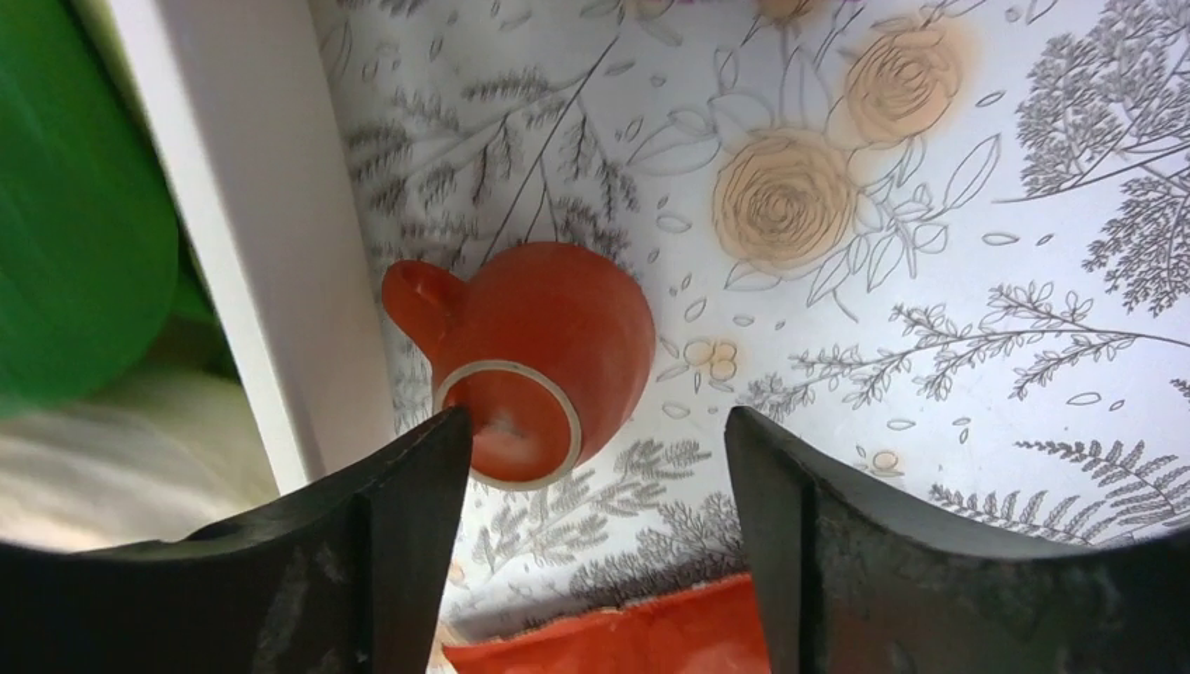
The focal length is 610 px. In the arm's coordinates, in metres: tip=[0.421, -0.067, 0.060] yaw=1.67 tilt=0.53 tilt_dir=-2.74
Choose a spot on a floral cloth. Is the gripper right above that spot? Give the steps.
Floral cloth: pixel (877, 179)
Where the gripper would land: (597, 418)
Error right in the image ~ 0.069 m
Error up in the image ~ 0.052 m
Image right, in the arm's axes = (cos(yaw), sin(yaw)) = (cos(1.67), sin(1.67)) = (-0.099, 0.995)
Image up, in the arm's axes = (-sin(yaw), cos(yaw)) = (-0.995, -0.099)
Move = error right * image right + error up * image up = 0.069 * (-0.099, 0.995) + 0.052 * (-0.995, -0.099) = (-0.059, 0.064) m
Goal = tip + move = (0.421, -0.067) + (-0.059, 0.064) = (0.362, -0.003) m
Length of the move = sqrt((-0.059)**2 + 0.064**2) = 0.087 m
Lined up (within 0.02 m)? 0.087 >= 0.02, so no
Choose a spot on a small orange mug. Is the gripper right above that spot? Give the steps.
Small orange mug: pixel (535, 336)
Where the gripper would land: (597, 418)
Error right in the image ~ -0.015 m
Error up in the image ~ 0.020 m
Image right, in the arm's axes = (cos(yaw), sin(yaw)) = (cos(1.67), sin(1.67)) = (-0.099, 0.995)
Image up, in the arm's axes = (-sin(yaw), cos(yaw)) = (-0.995, -0.099)
Move = error right * image right + error up * image up = -0.015 * (-0.099, 0.995) + 0.020 * (-0.995, -0.099) = (-0.018, -0.017) m
Goal = tip + move = (0.421, -0.067) + (-0.018, -0.017) = (0.403, -0.084) m
Length of the move = sqrt((-0.018)**2 + (-0.017)**2) = 0.025 m
Lined up (within 0.02 m)? 0.025 >= 0.02, so no
